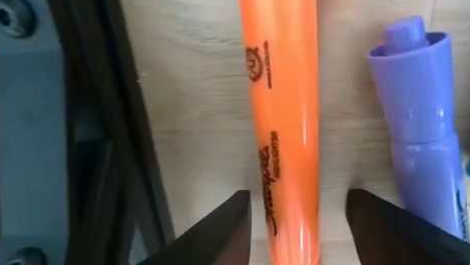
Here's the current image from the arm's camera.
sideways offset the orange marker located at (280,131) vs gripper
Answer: 0.3 in to the left
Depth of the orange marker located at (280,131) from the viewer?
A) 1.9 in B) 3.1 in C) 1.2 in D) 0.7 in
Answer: B
